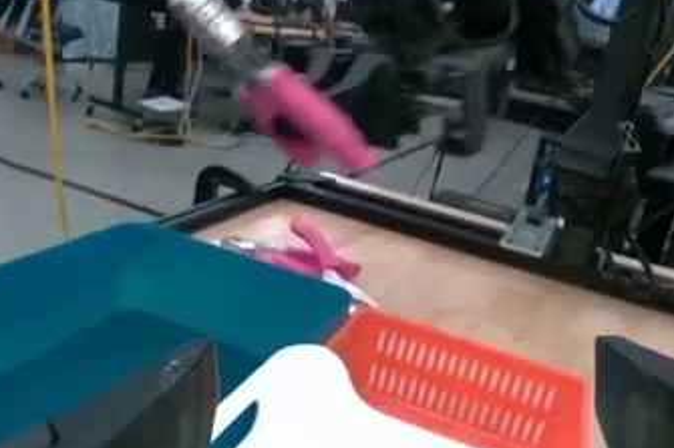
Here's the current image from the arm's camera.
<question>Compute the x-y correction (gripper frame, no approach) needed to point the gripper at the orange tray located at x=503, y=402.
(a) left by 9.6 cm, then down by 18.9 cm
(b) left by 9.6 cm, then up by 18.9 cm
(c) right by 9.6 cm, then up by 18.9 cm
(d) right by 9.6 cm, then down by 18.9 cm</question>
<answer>d</answer>
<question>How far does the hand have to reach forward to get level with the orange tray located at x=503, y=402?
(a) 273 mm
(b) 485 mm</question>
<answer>a</answer>
